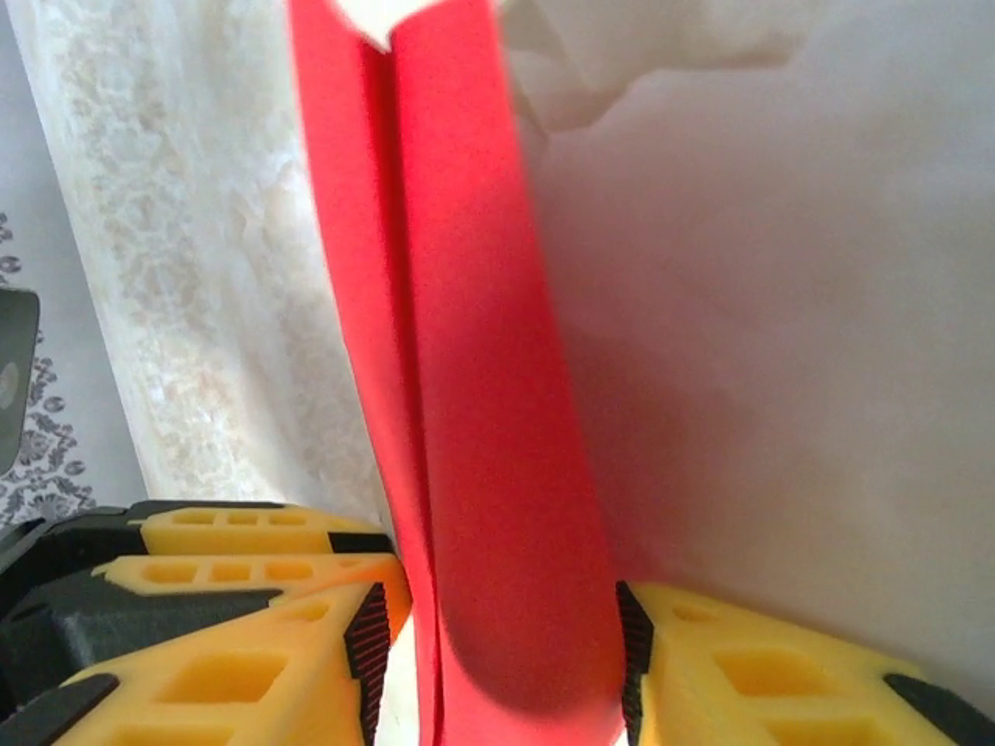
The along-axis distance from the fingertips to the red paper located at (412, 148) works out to 3.6 centimetres.
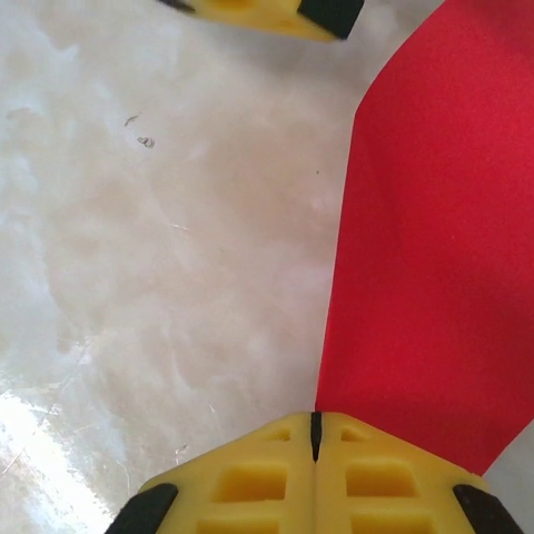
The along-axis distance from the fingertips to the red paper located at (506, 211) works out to 6.3 centimetres.
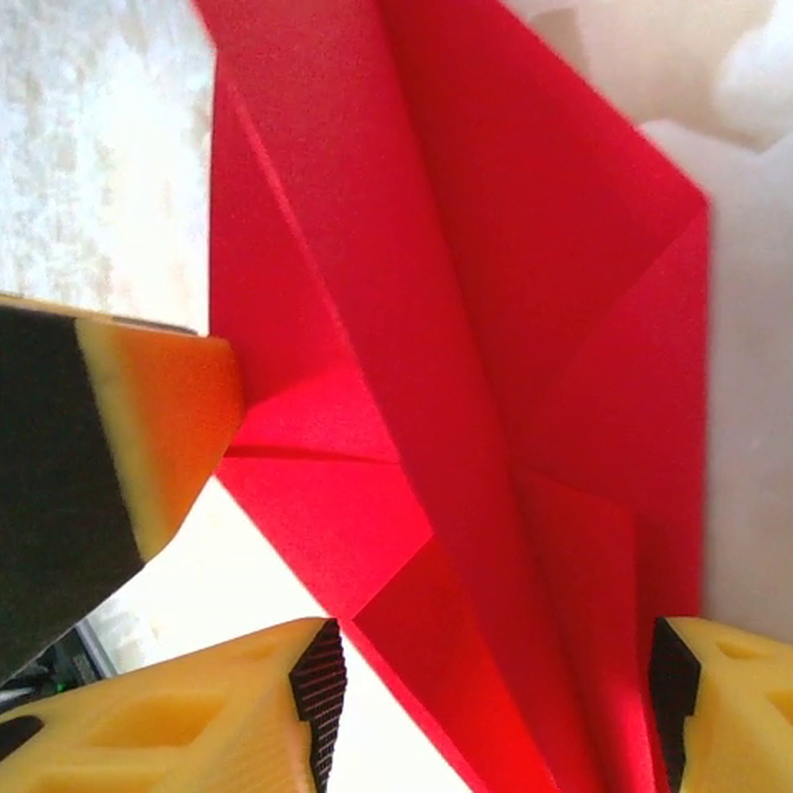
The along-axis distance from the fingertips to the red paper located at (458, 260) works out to 4.5 centimetres.
